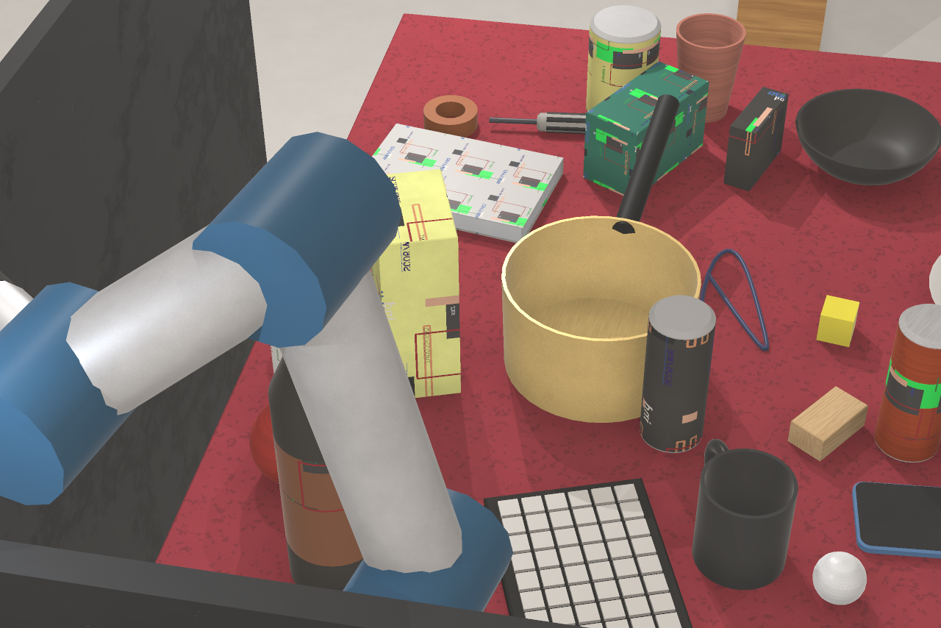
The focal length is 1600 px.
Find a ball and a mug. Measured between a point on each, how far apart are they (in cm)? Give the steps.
Ball: at (839, 578), depth: about 118.8 cm
Mug: at (737, 537), depth: about 118.8 cm
Difference in the image plane: about 8.2 cm
Depth difference = 118.8 - 118.8 = 0.0 cm
Distance = sqrt(difference in the image plane^2 + depth difference^2) = sqrt(8.2^2 + 0.0^2) = 8.2 cm
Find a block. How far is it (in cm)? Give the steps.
Pixel: (828, 423)
Opposite edges: (798, 446), (857, 399)
Apparent size = sqrt((857 - 798)^2 + (446 - 399)^2) = 75 px
Real size: about 6.6 cm
Distance from the camera = focal length * real size / apparent size = 1600 * 6.6 / 75 = 140.8 cm
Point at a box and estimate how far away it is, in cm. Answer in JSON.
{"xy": [631, 122], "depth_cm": 157.2}
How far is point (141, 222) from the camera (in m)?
1.676
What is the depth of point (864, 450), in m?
1.337
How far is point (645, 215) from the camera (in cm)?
159.0
